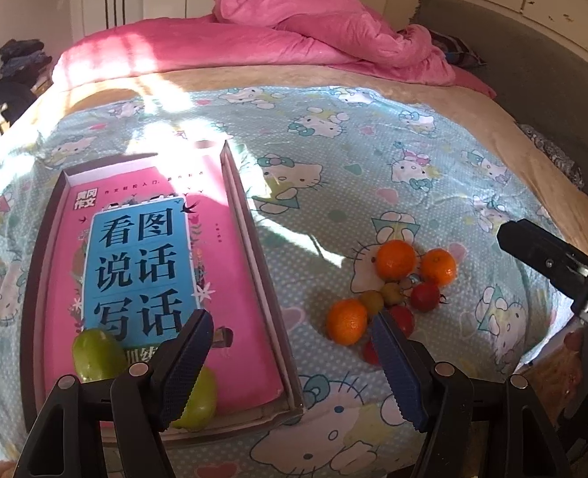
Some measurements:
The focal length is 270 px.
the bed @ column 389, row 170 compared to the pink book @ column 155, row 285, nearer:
the pink book
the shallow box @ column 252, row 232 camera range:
23.2 cm
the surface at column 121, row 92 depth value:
45.0 cm
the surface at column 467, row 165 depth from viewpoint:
43.6 cm
